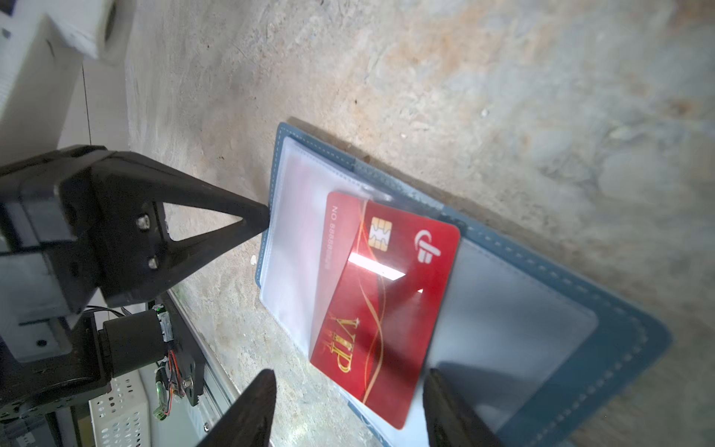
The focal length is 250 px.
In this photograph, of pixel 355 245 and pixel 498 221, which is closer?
pixel 498 221

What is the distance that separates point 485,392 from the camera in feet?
0.268

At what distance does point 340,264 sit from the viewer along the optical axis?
0.369ft

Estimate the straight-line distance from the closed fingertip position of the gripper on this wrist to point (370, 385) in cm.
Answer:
2.2

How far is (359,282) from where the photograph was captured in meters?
0.107

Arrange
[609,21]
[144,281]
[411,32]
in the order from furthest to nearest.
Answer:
1. [144,281]
2. [411,32]
3. [609,21]

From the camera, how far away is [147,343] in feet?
0.974

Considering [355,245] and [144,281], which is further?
[144,281]

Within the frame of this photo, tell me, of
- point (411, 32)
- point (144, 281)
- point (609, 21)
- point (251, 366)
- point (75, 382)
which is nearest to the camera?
point (609, 21)

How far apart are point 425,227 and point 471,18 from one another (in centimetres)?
6.3

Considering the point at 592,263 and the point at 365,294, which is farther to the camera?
the point at 365,294

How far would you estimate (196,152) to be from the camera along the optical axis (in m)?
0.237

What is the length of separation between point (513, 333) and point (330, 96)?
11.7 cm

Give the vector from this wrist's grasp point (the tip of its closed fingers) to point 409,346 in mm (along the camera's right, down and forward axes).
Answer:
(26, -13, 3)

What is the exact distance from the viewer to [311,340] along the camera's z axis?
13.1 cm

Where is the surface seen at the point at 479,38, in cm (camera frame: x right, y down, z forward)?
(4.2, -5.9, 7.8)

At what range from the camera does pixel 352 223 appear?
106 millimetres

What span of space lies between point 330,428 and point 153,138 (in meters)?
0.375

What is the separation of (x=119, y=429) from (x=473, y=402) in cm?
70.4

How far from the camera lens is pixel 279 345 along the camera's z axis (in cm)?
17.5

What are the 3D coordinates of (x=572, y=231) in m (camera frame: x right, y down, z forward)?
(0.063, -0.003, 0.069)

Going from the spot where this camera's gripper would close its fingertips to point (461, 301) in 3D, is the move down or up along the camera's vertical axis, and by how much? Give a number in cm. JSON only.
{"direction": "up", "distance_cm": 3.1}

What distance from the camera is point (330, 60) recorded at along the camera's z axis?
118 millimetres

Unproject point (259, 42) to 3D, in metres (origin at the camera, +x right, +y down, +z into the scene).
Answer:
(-0.053, -0.115, 0.154)

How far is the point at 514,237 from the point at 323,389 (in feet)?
0.417

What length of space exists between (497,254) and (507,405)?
0.044m

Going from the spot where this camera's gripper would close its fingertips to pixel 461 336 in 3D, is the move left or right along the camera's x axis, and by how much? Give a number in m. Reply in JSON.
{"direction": "right", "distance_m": 0.041}
